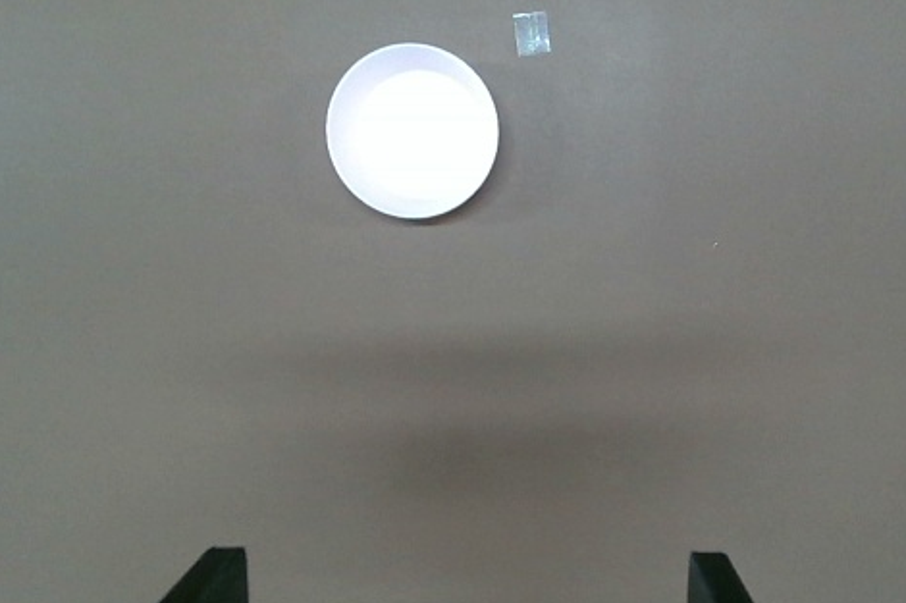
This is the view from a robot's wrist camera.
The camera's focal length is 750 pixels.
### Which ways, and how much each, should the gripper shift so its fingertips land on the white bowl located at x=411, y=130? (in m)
0.070 to the left, then 0.141 up, then 0.401 forward

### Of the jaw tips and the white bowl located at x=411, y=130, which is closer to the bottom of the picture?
the jaw tips

